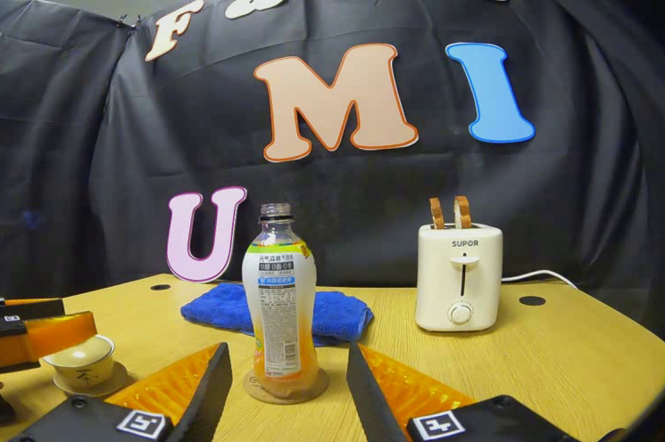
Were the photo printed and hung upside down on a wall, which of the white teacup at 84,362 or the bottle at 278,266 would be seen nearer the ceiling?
the white teacup
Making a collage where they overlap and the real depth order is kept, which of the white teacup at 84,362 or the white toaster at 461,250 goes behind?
the white toaster
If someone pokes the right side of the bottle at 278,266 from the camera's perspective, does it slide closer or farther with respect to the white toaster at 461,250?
farther
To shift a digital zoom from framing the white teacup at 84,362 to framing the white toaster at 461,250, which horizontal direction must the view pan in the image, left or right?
right
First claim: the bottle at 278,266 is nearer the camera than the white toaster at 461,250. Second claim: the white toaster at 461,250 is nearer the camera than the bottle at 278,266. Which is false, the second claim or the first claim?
the second claim
